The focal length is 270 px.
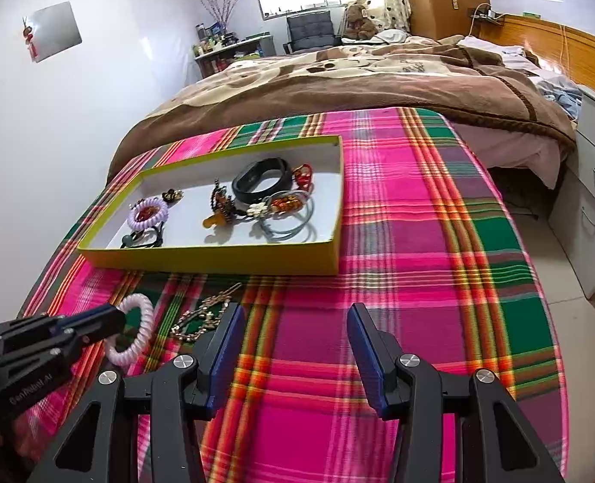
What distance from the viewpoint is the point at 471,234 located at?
0.171m

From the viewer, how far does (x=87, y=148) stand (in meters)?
1.173

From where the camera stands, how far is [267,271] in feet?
0.599

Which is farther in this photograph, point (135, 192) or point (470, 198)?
point (135, 192)

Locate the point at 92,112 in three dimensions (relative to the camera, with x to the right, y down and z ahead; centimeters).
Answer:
(-129.3, -82.5, 115.3)

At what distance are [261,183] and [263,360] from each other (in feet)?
0.610

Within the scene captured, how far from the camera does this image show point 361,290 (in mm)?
164

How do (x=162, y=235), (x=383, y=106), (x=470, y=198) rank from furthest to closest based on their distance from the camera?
1. (x=383, y=106)
2. (x=162, y=235)
3. (x=470, y=198)

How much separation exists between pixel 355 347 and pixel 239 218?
170mm

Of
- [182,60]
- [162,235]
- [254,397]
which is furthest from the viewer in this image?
[182,60]

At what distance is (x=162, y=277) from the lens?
0.210m

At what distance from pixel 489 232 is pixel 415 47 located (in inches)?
53.20

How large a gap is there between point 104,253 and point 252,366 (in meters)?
0.183

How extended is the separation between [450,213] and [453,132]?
0.175m

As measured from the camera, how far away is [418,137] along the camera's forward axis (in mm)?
286

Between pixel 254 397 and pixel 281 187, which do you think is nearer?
pixel 254 397

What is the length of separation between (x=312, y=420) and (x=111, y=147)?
1.893 metres

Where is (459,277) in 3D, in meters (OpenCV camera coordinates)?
(0.107, 0.023, 0.151)

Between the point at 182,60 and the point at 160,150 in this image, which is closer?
the point at 160,150

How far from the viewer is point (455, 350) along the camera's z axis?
0.396 feet

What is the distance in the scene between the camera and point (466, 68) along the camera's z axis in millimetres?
782

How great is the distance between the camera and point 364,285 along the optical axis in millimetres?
166

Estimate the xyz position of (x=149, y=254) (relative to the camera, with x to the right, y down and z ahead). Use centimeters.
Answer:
(-12.0, 1.0, 19.2)
